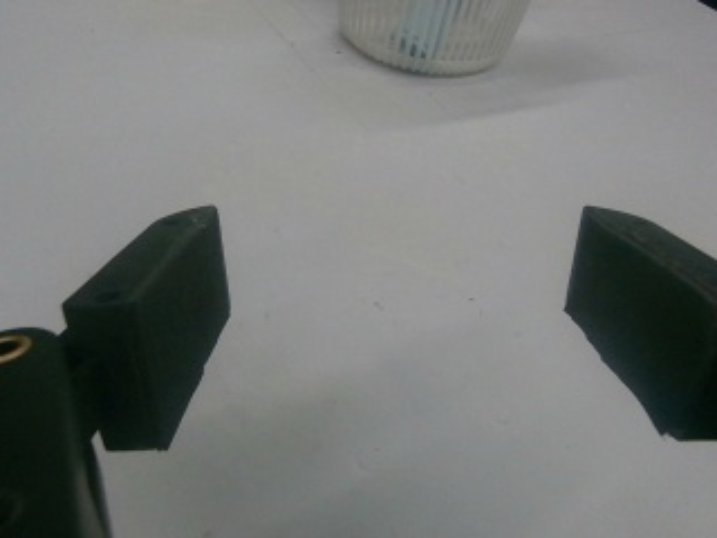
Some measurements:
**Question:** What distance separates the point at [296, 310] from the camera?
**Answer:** It's about 18.1 cm away.

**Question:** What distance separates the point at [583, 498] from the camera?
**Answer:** It's about 15.2 cm away.

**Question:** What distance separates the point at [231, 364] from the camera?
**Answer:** It's about 16.3 cm away.

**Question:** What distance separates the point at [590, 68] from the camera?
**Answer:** It's about 37.6 cm away.

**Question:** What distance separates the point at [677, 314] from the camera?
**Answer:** It's about 7.7 cm away.

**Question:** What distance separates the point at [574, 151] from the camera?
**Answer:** It's about 29.0 cm away.

